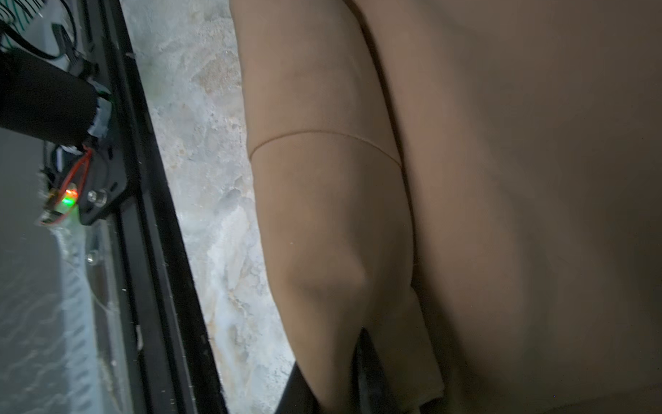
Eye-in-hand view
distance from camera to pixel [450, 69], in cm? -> Estimated at 11.7 centimetres.
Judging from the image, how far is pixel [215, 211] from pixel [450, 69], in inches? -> About 6.5 inches apart.
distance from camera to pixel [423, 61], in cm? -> It's roughly 12.2 centimetres from the lens.
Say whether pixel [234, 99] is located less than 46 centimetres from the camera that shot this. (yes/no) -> yes
